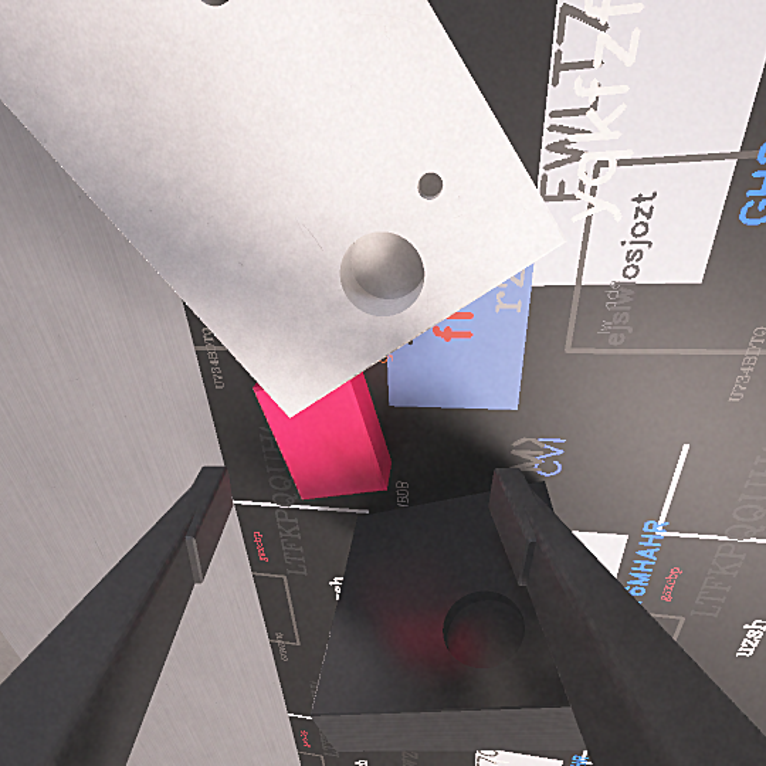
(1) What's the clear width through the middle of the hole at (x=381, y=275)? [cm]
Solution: 2 cm
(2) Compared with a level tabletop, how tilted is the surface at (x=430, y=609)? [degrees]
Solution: 90 deg
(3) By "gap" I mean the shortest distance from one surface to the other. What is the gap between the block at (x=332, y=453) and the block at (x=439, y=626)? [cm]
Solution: 3 cm
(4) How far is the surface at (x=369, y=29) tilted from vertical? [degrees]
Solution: 90 deg
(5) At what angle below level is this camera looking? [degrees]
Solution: 61 deg
